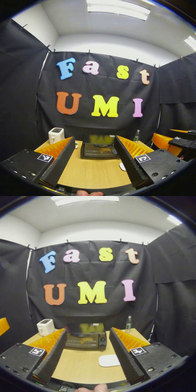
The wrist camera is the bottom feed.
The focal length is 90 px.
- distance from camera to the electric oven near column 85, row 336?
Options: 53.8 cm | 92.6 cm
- 53.8 cm
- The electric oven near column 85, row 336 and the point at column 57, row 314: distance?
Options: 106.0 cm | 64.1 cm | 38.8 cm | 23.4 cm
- 64.1 cm
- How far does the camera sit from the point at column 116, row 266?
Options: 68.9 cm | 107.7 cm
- 107.7 cm
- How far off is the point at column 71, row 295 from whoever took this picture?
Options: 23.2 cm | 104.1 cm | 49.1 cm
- 104.1 cm
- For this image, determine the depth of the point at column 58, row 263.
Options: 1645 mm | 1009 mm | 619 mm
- 1009 mm
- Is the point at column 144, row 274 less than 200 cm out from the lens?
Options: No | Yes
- Yes
